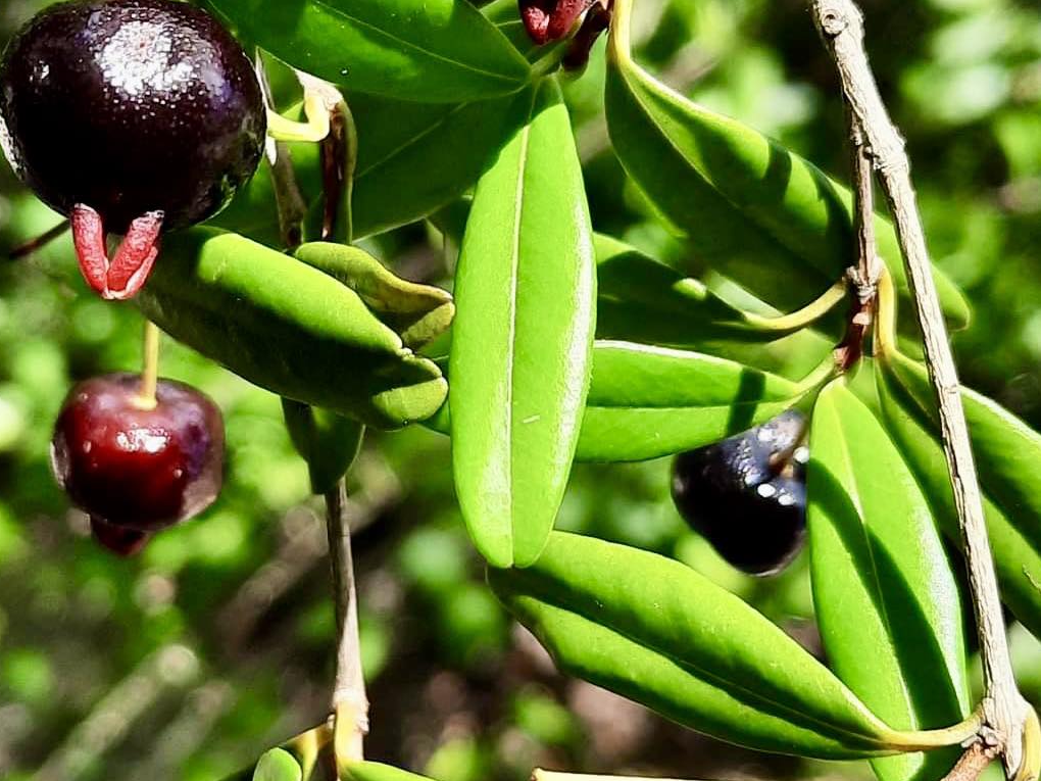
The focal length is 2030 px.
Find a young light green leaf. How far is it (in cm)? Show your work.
Position in the image: (523, 334)
Edges: (504, 566), (548, 81)
Apparent size = sqrt((548 - 504)^2 + (566 - 81)^2) = 487 px
Actual size ≈ 3.2 cm
Distance = focal length * actual size / apparent size = 2030 * 3.2 / 487 = 13.3 cm
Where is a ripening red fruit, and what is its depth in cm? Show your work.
Position in the image: (138, 456)
Edges: (52, 444), (224, 468)
Apparent size = sqrt((224 - 52)^2 + (468 - 444)^2) = 174 px
Actual size ≈ 1.4 cm
Distance = focal length * actual size / apparent size = 2030 * 1.4 / 174 = 16.3 cm
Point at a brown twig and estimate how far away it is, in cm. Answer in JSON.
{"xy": [860, 109], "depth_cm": 14.1}
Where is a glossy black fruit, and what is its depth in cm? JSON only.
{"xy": [128, 123], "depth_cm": 12.0}
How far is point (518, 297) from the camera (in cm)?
13.4
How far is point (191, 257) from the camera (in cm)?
13.5
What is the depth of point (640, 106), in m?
0.153
